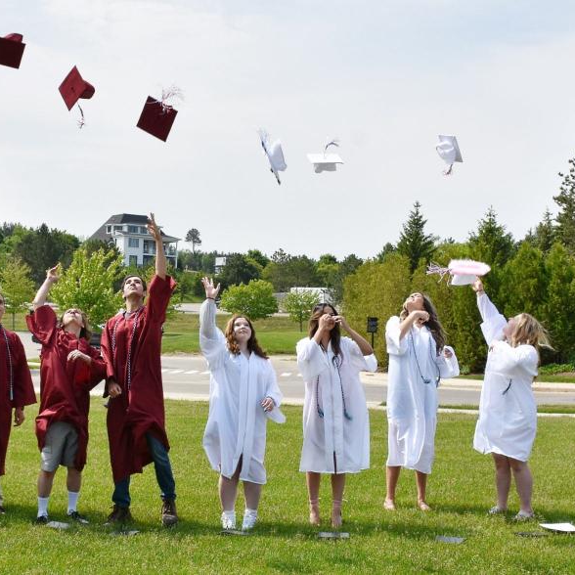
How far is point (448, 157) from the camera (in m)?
7.863
